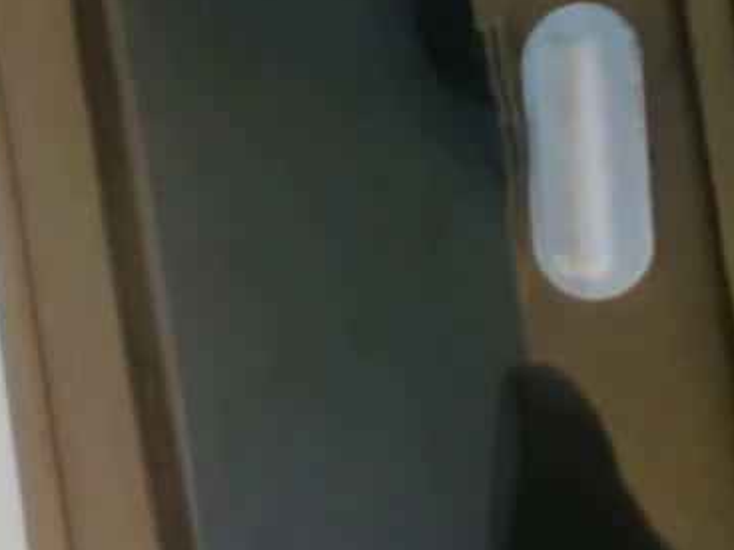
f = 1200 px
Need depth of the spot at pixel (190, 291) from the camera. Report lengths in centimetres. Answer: 20.6
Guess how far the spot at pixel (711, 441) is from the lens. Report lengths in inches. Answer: 6.3
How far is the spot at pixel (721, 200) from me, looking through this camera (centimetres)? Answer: 15.4
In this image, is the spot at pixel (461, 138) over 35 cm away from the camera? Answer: No.
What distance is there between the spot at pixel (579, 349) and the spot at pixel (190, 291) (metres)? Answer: 0.072
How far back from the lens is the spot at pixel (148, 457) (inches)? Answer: 8.5
